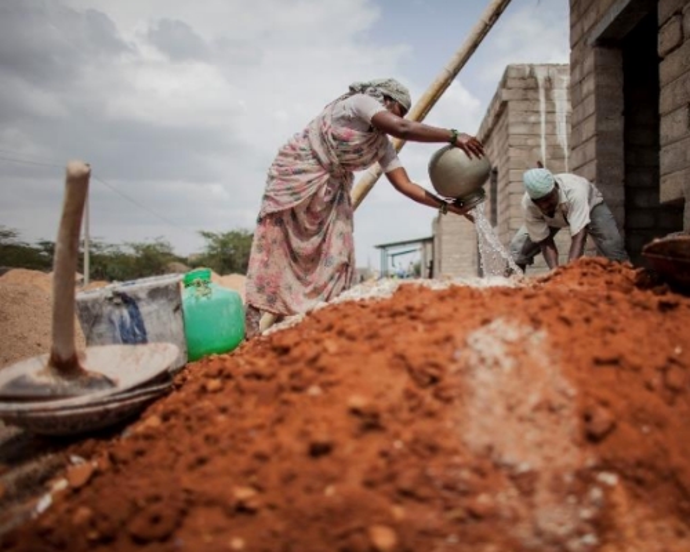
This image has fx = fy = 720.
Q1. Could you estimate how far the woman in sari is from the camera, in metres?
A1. 3.21 metres

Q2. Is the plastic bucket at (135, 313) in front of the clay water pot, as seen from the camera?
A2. Yes

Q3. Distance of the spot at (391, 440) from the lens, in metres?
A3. 1.90 metres

